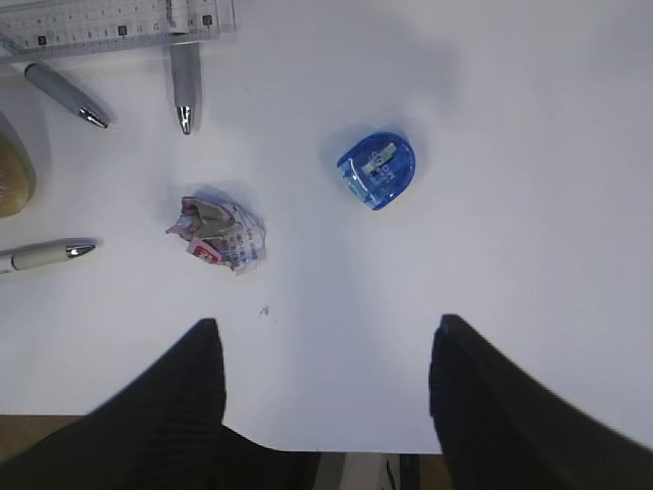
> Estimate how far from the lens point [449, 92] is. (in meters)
0.275 meters
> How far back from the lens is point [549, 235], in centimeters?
28.1 centimeters
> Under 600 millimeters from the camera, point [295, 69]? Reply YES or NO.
YES
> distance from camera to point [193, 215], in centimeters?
28.7 centimeters
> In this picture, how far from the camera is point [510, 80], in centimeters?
26.9 centimeters
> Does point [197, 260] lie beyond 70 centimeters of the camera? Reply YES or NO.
NO
